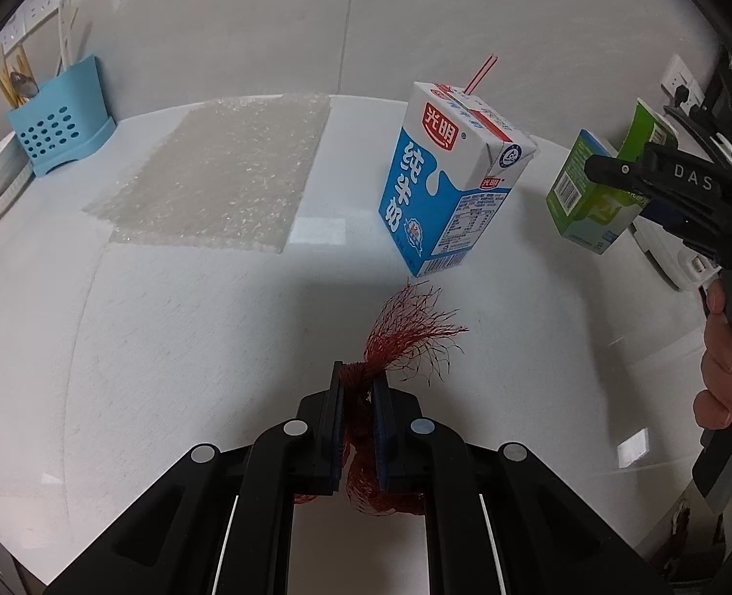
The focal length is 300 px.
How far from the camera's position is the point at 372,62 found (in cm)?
27.9

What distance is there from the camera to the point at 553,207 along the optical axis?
0.189 m

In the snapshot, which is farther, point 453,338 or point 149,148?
point 149,148

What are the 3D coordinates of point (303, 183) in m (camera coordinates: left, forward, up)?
(0.051, 0.228, 0.093)

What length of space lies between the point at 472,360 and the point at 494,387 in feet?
0.075

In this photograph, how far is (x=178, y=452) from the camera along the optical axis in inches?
4.85

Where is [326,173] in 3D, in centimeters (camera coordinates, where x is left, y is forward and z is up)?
(3.3, 23.9, 10.6)

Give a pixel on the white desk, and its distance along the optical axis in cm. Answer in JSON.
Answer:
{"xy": [166, 322], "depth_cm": 15.7}

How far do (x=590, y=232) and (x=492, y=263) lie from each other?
84 mm

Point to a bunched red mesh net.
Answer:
(408, 332)

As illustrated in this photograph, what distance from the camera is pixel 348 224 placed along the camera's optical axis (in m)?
0.213

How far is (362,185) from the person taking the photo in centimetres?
23.7

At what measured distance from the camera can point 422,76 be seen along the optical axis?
0.298m

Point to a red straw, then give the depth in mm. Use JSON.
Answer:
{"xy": [481, 74], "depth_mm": 280}

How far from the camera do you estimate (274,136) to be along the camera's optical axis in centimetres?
25.7

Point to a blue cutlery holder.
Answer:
(61, 128)

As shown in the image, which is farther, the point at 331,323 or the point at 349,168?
the point at 349,168

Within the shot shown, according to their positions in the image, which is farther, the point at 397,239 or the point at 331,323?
the point at 397,239

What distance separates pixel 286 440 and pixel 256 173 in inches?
8.78

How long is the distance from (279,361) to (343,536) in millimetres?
104

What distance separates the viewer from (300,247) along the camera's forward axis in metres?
0.198
